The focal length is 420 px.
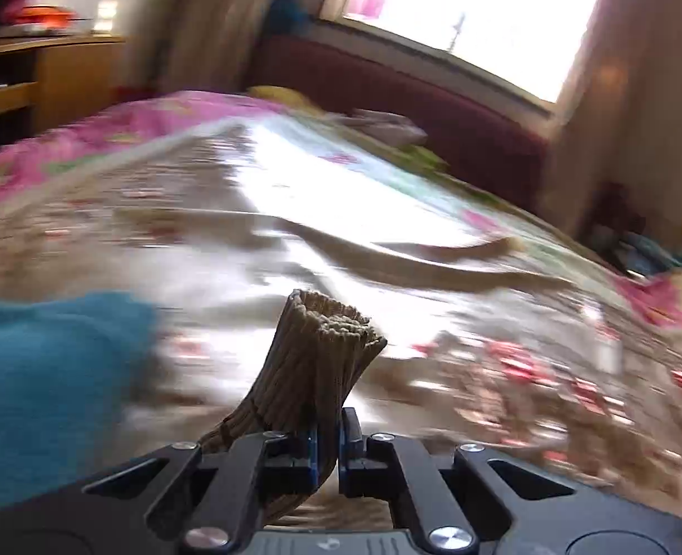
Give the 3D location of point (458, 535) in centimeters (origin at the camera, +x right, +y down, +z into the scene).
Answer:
(2.0, 4.2, 5.7)

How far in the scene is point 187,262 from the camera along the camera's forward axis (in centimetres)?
40.4

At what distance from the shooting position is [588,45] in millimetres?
1626

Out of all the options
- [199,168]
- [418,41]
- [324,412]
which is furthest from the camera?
[418,41]

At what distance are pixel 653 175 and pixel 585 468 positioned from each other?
198.6cm

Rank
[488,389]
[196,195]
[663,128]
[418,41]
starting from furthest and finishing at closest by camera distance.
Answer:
[418,41]
[663,128]
[196,195]
[488,389]

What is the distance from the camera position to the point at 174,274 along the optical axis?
37.7 centimetres

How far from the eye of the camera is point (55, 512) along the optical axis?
0.052 meters

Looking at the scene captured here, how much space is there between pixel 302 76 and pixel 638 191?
5.969 ft

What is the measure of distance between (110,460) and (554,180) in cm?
209.4

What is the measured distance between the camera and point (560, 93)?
186.5 cm

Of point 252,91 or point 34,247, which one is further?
point 252,91

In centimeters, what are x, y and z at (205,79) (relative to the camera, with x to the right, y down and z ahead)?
(-68.4, -103.9, 190.0)

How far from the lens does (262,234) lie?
48.3 cm

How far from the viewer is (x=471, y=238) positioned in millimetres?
804

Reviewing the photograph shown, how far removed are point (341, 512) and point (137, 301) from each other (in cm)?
20.9

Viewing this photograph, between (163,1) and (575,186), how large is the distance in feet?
7.452

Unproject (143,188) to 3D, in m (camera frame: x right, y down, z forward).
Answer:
(-0.272, -0.128, 0.524)

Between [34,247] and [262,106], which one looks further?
[262,106]

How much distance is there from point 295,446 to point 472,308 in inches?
20.26

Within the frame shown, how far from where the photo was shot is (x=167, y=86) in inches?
75.90

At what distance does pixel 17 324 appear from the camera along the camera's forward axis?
21.4 cm

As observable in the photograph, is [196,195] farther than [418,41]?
No
